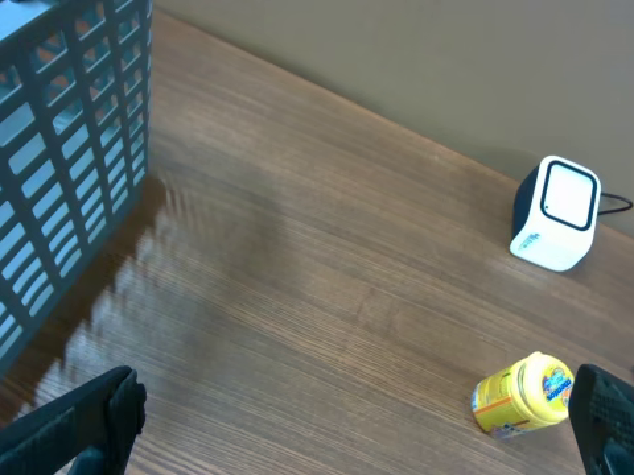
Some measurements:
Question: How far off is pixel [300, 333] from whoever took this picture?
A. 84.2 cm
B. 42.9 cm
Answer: B

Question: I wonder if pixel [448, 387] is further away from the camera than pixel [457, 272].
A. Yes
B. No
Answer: B

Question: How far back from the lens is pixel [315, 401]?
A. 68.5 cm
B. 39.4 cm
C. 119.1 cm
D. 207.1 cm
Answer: B

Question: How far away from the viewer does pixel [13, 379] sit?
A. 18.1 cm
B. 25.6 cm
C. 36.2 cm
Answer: C

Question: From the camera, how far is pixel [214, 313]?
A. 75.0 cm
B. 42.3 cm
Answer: B

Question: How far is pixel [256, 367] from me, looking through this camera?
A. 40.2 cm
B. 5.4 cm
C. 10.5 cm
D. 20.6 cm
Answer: A

